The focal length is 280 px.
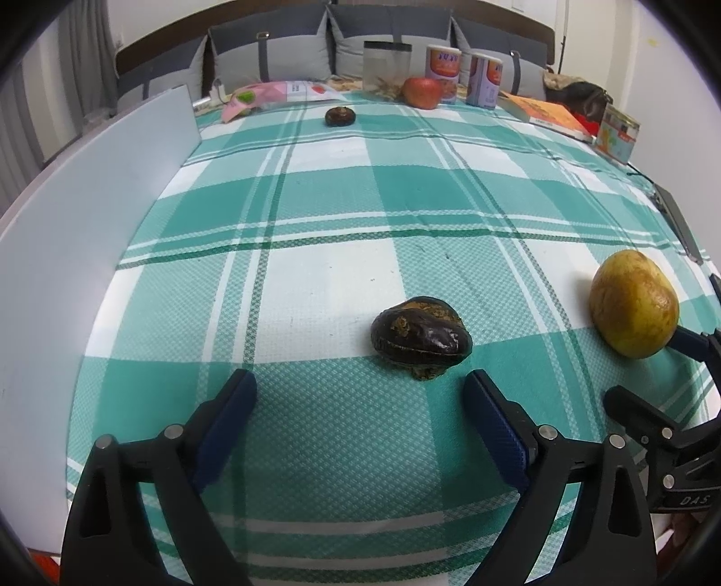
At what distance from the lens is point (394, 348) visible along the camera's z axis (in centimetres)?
10.1

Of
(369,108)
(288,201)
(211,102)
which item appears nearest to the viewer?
(288,201)

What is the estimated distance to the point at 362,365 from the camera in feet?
0.39

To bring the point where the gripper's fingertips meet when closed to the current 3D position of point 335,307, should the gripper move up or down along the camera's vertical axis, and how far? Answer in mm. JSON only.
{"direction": "up", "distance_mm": 30}

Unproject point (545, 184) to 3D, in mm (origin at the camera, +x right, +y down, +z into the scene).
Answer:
(200, -120, 227)

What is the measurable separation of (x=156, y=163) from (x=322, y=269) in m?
0.24

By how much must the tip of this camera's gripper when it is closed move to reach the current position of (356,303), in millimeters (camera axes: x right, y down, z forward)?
(0, -32, 9)

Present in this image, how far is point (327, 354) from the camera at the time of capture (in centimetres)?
12.3

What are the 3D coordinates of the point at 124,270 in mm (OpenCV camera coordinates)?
(-181, -22, 161)

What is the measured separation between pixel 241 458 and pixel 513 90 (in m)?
1.60

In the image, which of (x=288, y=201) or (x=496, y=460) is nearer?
(x=496, y=460)

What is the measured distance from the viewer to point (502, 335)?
0.12 meters

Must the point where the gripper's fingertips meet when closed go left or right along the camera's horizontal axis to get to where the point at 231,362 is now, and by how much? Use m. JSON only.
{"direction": "left", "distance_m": 0.059}

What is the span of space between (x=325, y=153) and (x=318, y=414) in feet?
0.79

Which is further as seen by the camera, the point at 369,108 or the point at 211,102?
the point at 211,102

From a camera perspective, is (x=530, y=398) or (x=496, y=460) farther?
(x=530, y=398)

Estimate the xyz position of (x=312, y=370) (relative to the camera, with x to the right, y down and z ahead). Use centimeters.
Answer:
(-1.9, 3.1, 11.8)

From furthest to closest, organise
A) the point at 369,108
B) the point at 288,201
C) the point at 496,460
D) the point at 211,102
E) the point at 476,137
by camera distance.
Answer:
the point at 211,102
the point at 369,108
the point at 476,137
the point at 288,201
the point at 496,460

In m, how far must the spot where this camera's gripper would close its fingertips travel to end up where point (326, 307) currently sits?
0.03

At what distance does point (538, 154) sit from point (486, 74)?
0.783 feet

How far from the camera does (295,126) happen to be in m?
0.32

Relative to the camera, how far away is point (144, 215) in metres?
0.20

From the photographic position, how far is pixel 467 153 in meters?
0.26

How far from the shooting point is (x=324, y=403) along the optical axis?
10.9 centimetres

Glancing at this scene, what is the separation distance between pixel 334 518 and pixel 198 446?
2.23 inches

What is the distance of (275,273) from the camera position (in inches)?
6.03

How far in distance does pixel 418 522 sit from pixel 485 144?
36.7 cm
